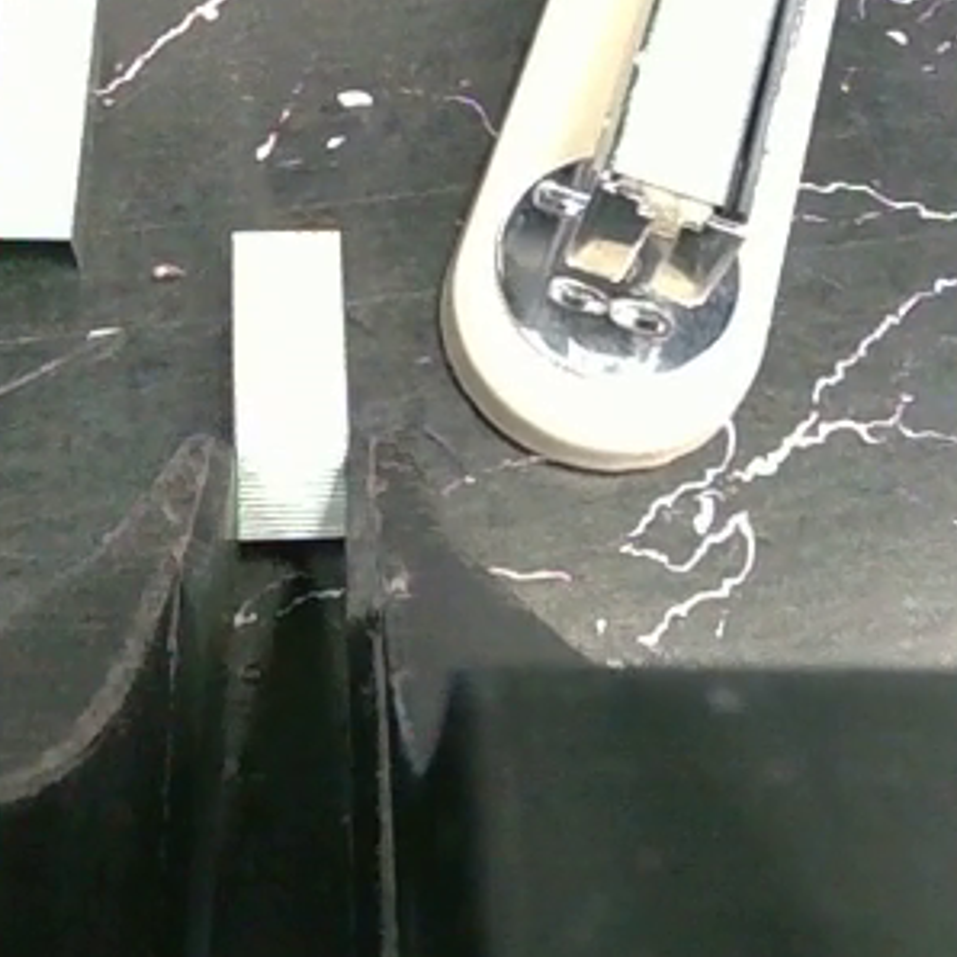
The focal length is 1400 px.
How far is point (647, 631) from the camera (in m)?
0.152
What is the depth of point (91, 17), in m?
0.170
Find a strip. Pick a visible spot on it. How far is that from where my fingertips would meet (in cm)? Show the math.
Where the fingertips would meet: at (291, 471), depth ≈ 14.9 cm
Strip: at (290, 422), depth ≈ 15.7 cm
Forward = object depth - fingertip depth = 15.7 - 14.9 = 0.8 cm
Right of the fingertips ≈ -0.1 cm
Down from the fingertips ≈ -0.5 cm
Distance = √(forward² + right² + down²) = √(0.8² + (-0.1)² + (-0.5)²) = 0.9 cm
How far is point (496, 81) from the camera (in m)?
0.178
